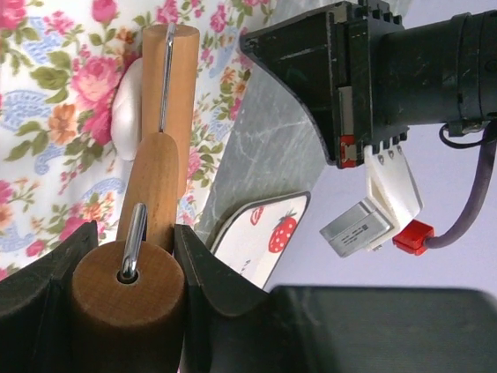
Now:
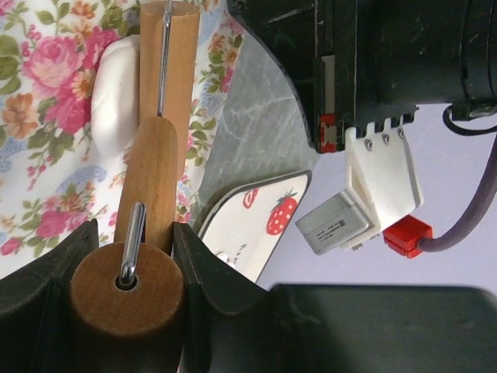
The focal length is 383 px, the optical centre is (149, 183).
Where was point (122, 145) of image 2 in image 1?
hidden
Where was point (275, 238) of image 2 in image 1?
[275, 256]
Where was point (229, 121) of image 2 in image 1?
[244, 143]
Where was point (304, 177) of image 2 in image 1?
[303, 198]
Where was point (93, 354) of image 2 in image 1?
on the gripper
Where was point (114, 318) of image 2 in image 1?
moved
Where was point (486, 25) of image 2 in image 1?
[476, 67]
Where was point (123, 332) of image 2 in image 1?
moved
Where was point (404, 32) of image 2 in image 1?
[407, 69]
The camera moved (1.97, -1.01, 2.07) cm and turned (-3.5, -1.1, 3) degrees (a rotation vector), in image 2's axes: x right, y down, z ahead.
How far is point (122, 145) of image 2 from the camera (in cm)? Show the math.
Match in image 1: hidden, so can't triangulate
Estimated depth ~ 26.0 cm
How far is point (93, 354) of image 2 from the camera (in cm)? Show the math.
Match in image 1: it moves with the camera, so can't triangulate
Estimated depth ~ 9.2 cm
